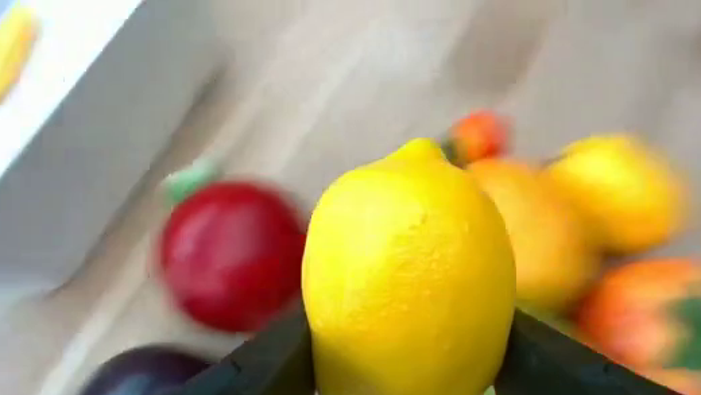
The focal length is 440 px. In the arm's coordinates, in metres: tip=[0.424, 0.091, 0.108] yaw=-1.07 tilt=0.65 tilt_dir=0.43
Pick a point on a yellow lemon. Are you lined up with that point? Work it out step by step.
Yellow lemon: at (409, 267)
Where the gripper would land if lowered vertically: (409, 320)
Error right in the image ~ -0.005 m
Error up in the image ~ 0.006 m
Image right, in the arm's axes = (cos(yaw), sin(yaw)) = (cos(-1.07), sin(-1.07)) = (0.480, -0.877)
Image up, in the arm's axes = (-sin(yaw), cos(yaw)) = (0.877, 0.480)
Move = error right * image right + error up * image up = -0.005 * (0.480, -0.877) + 0.006 * (0.877, 0.480) = (0.003, 0.007) m
Goal = tip + move = (0.424, 0.091) + (0.003, 0.007) = (0.427, 0.098) m
Distance to move = sqrt(0.003**2 + 0.007**2) = 0.008 m
Lined up (within 0.02 m)? 0.008 < 0.02, so yes
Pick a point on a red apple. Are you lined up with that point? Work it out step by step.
Red apple: at (232, 244)
Where the gripper would land if lowered vertically: (409, 320)
Error right in the image ~ -0.062 m
Error up in the image ~ 0.037 m
Image right, in the arm's axes = (cos(yaw), sin(yaw)) = (cos(-1.07), sin(-1.07)) = (0.480, -0.877)
Image up, in the arm's axes = (-sin(yaw), cos(yaw)) = (0.877, 0.480)
Move = error right * image right + error up * image up = -0.062 * (0.480, -0.877) + 0.037 * (0.877, 0.480) = (0.003, 0.072) m
Goal = tip + move = (0.424, 0.091) + (0.003, 0.072) = (0.427, 0.163) m
Distance to move = sqrt(0.003**2 + 0.072**2) = 0.072 m
Lined up (within 0.02 m)? 0.072 >= 0.02, so no
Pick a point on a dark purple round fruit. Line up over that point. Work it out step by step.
Dark purple round fruit: at (151, 368)
Where the gripper would land if lowered vertically: (409, 320)
Error right in the image ~ -0.093 m
Error up in the image ~ -0.010 m
Image right, in the arm's axes = (cos(yaw), sin(yaw)) = (cos(-1.07), sin(-1.07)) = (0.480, -0.877)
Image up, in the arm's axes = (-sin(yaw), cos(yaw)) = (0.877, 0.480)
Move = error right * image right + error up * image up = -0.093 * (0.480, -0.877) + (-0.010) * (0.877, 0.480) = (-0.053, 0.077) m
Goal = tip + move = (0.424, 0.091) + (-0.053, 0.077) = (0.371, 0.168) m
Distance to move = sqrt((-0.053)**2 + 0.077**2) = 0.093 m
Lined up before moving (within 0.02 m)? 0.093 >= 0.02, so no
